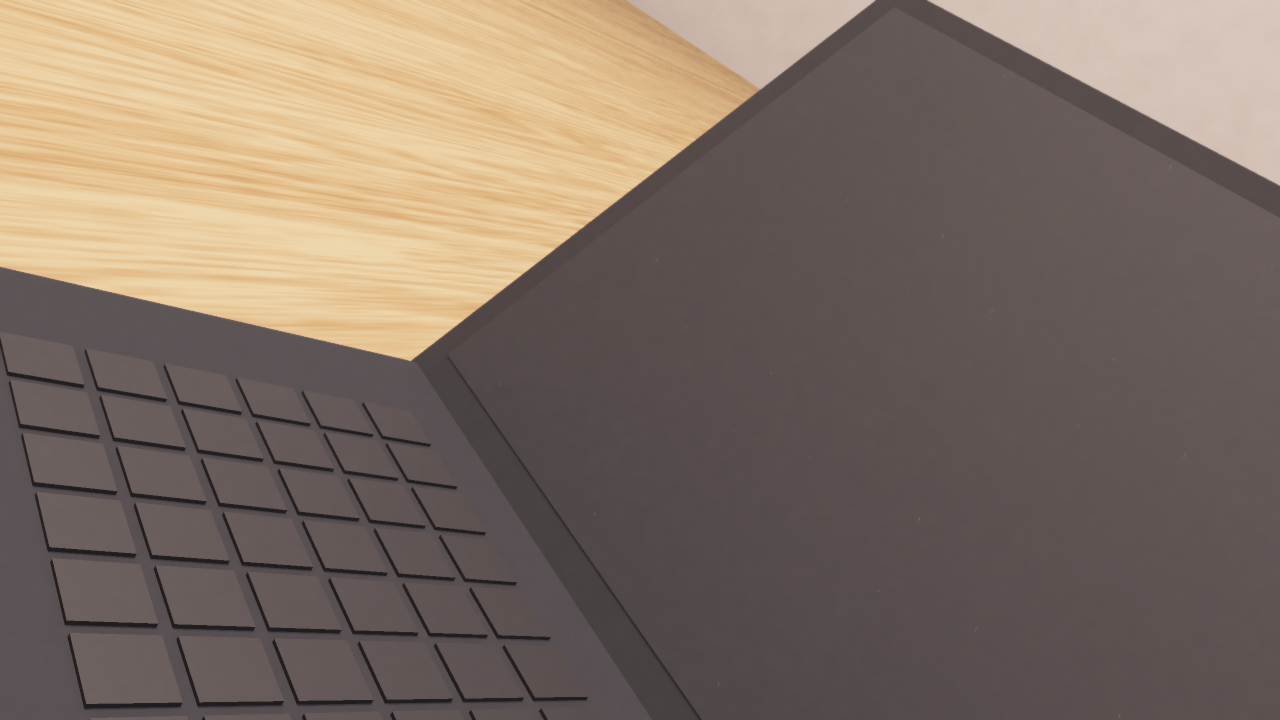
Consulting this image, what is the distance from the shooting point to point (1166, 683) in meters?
0.231

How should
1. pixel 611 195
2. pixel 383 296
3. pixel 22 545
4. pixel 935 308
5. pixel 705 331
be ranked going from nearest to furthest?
1. pixel 22 545
2. pixel 935 308
3. pixel 705 331
4. pixel 383 296
5. pixel 611 195

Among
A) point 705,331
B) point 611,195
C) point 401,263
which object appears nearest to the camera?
point 705,331

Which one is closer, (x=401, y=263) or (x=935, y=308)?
(x=935, y=308)

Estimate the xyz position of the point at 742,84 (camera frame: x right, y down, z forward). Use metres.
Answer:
(0.259, -0.696, 2.889)

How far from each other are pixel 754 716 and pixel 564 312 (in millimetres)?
144

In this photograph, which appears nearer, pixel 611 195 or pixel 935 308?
pixel 935 308

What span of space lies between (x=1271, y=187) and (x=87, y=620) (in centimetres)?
28.3

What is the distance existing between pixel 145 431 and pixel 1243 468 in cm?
24.2

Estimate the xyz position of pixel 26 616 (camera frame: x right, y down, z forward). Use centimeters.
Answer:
(-10.4, 4.4, 19.5)

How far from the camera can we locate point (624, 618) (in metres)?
0.287

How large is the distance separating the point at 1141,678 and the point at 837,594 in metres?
0.067

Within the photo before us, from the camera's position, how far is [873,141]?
0.346 m

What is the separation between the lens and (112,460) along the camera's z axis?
0.243 metres

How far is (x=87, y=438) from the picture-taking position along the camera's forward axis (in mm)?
245

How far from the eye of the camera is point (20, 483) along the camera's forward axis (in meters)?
0.222

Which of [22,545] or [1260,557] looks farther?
[1260,557]

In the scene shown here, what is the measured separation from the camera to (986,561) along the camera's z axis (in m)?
0.259

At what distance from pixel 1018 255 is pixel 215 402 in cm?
20.9

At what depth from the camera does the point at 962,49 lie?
35.4cm

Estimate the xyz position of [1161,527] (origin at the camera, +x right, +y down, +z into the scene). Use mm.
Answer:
(113, 36, 249)

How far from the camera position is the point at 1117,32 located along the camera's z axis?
272.0cm

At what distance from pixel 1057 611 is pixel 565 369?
0.510 feet
